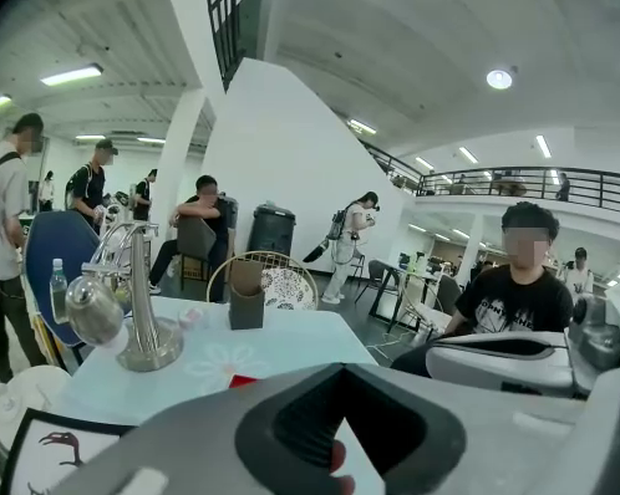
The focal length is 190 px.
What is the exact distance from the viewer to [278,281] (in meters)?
0.998

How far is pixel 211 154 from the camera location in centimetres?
265.2

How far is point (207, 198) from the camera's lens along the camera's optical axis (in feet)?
5.209

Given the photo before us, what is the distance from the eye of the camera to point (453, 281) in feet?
4.215

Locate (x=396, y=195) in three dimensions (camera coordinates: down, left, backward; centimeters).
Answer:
(-108.5, -171.3, -351.8)

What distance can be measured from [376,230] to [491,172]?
11.723 feet

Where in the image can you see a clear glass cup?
[95,307]

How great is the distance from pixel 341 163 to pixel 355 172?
293 millimetres

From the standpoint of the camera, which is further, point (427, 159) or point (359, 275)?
point (427, 159)

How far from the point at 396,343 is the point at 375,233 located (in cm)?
231.7

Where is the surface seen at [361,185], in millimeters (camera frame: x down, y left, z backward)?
(-1136, -908, -3278)

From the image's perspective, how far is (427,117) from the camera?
161.17 inches

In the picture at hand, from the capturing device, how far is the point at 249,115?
8.804ft

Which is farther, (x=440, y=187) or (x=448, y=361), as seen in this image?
(x=440, y=187)

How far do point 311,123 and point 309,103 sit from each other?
38.3 cm

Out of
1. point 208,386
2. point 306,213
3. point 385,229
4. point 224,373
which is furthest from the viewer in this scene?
point 385,229

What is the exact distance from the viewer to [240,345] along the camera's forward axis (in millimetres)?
376

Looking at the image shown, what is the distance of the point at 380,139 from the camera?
510.3cm
